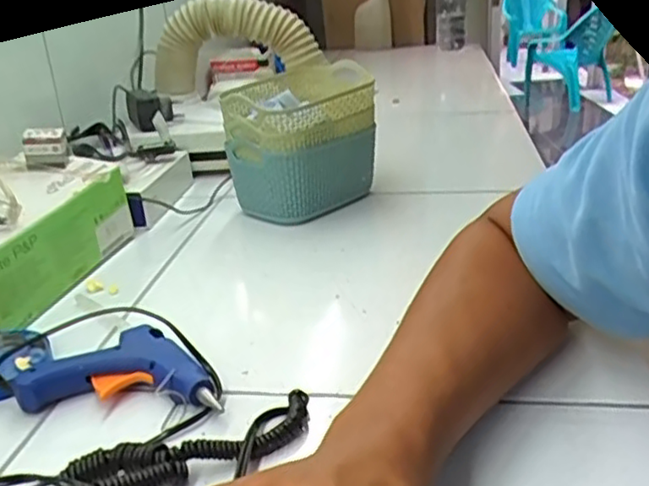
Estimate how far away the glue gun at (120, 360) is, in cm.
44.9
